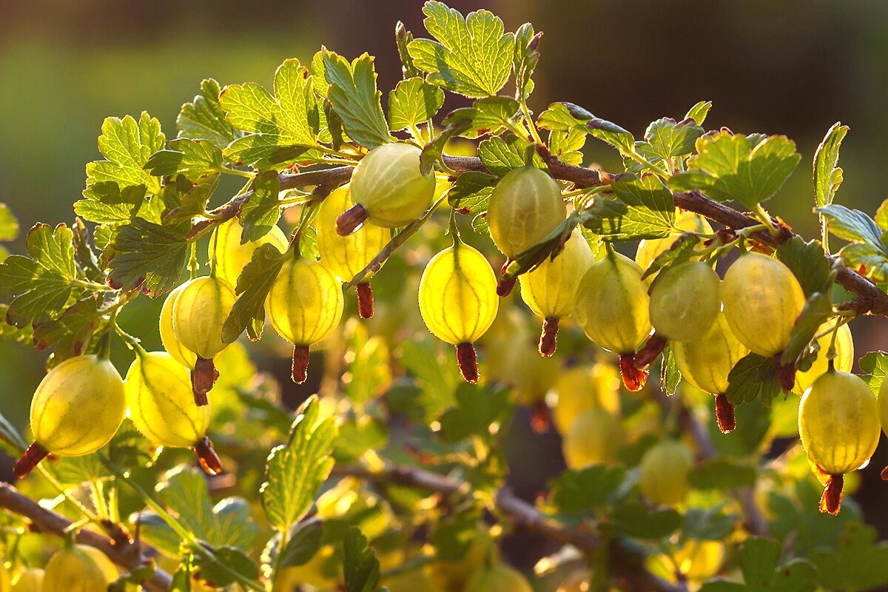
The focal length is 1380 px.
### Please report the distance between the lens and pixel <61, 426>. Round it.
11 in from the camera.

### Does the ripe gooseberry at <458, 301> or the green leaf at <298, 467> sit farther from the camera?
That's the green leaf.

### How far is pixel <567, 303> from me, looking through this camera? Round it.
Roughly 11 in.

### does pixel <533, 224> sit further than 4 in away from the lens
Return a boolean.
true

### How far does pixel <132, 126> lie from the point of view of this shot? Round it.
12 in from the camera.

